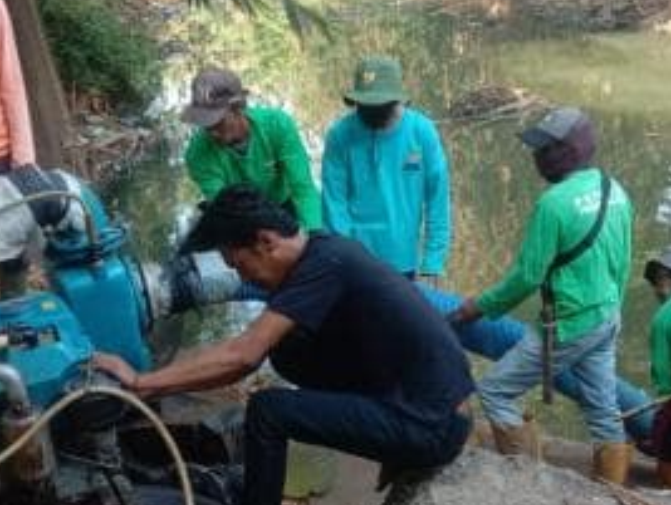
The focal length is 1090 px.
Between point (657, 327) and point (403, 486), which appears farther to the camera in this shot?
point (657, 327)

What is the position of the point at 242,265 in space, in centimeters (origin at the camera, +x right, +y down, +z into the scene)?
(-28, 4, 331)

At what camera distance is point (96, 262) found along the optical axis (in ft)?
11.6

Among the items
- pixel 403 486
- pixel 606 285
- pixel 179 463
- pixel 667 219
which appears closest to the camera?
pixel 179 463

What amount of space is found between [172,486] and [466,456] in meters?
0.98

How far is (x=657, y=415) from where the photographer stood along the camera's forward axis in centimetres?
482

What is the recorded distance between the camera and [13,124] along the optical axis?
14.7 feet

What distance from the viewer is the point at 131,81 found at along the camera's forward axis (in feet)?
36.3

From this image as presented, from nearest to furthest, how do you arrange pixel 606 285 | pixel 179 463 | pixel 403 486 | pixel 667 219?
pixel 179 463 < pixel 403 486 < pixel 606 285 < pixel 667 219

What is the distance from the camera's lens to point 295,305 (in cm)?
323

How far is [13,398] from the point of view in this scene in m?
2.79

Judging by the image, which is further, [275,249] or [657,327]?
[657,327]

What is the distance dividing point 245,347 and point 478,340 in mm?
2641

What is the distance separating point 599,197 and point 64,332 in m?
2.40

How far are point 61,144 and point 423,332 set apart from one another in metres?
4.75

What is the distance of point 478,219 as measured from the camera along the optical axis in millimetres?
9503

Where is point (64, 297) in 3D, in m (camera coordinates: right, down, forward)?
(-0.88, 0.15, 3.50)

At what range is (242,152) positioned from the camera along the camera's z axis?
4.82m

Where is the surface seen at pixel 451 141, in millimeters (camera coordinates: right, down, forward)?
(1229, -1173, 11893)

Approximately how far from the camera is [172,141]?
11.1 m

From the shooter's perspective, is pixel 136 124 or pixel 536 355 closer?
pixel 536 355

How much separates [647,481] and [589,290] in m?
1.26

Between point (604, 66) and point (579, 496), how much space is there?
13.0 meters
